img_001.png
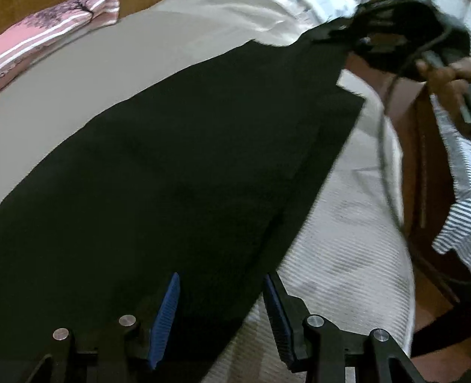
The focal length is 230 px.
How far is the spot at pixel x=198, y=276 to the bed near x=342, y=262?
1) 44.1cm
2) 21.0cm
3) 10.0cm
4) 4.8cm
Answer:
3
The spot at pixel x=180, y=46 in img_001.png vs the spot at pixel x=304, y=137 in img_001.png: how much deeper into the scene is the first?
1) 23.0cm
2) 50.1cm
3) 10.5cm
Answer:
3
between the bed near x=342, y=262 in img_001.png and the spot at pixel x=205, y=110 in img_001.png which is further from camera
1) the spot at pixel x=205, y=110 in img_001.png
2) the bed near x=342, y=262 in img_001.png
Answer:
1
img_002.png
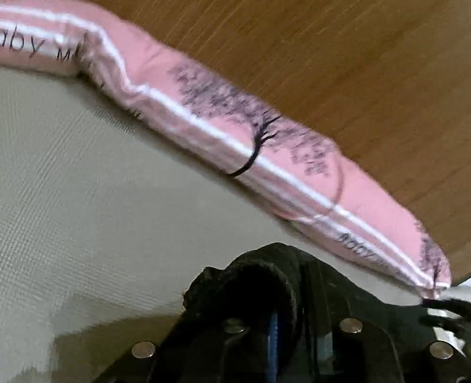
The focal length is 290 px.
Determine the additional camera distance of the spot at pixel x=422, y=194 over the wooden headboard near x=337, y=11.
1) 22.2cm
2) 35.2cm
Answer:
1
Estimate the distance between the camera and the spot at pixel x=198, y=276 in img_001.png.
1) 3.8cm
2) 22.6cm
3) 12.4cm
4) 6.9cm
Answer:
3
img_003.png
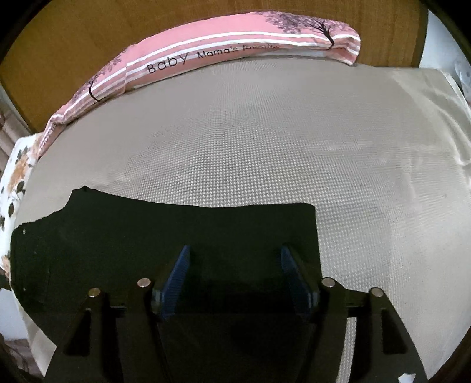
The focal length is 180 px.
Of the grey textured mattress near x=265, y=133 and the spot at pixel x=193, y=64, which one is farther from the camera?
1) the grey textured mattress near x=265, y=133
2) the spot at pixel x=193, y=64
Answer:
2
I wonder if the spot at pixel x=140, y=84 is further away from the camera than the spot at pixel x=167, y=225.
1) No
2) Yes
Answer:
2
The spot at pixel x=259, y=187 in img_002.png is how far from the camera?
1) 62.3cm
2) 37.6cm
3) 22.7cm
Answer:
2
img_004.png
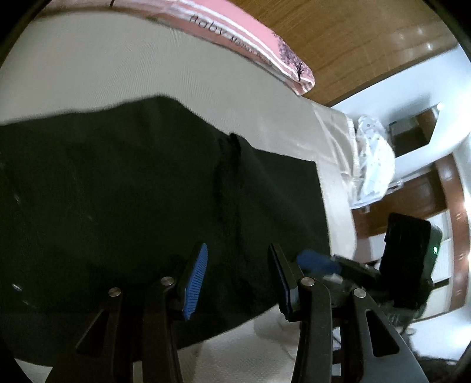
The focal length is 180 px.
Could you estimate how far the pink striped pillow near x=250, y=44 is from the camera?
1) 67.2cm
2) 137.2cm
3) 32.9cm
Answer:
3
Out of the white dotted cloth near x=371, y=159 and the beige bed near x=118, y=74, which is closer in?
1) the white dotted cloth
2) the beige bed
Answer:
2
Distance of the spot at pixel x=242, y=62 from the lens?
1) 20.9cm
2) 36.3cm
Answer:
2
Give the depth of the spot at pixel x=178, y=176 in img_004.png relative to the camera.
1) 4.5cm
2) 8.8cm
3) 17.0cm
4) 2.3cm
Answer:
3
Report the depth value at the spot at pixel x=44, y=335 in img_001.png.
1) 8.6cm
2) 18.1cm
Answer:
1
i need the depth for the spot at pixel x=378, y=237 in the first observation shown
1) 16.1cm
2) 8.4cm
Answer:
1
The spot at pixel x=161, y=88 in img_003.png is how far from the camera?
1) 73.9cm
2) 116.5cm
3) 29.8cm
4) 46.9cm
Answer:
3
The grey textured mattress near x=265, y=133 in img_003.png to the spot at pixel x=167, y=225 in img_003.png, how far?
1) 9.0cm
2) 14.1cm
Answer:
2
